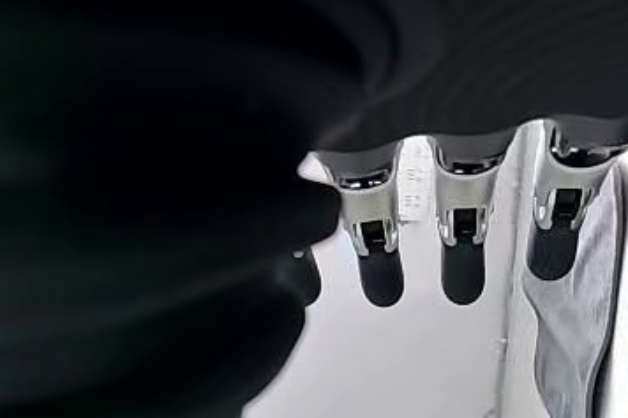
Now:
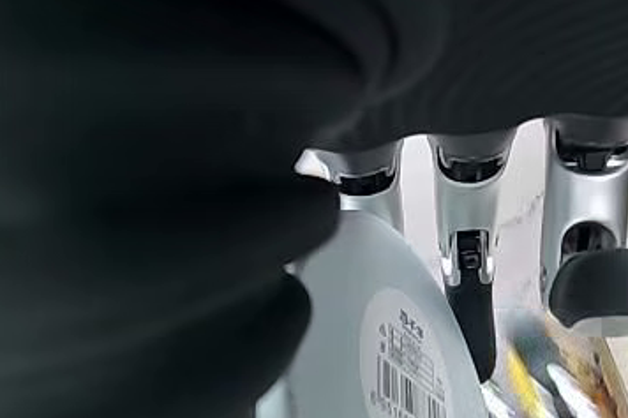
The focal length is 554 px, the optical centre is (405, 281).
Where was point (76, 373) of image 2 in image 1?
on the gripper
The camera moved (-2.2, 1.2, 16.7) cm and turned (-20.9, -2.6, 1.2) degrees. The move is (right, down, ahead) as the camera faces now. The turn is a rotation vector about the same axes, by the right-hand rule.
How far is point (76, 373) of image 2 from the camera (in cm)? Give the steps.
Match in image 1: it moves with the camera, so can't triangulate
Estimated depth ≈ 5.3 cm
